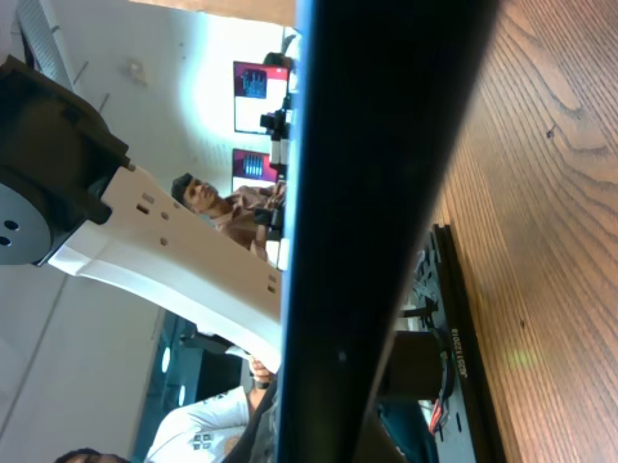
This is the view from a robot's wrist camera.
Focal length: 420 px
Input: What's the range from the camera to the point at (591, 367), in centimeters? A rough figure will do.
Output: 24
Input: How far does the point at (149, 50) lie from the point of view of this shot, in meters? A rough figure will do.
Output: 3.87
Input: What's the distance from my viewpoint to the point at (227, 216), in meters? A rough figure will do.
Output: 2.08
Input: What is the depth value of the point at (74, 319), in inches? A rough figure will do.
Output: 159
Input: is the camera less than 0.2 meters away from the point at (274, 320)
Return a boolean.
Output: false
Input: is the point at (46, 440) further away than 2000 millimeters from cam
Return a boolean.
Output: true
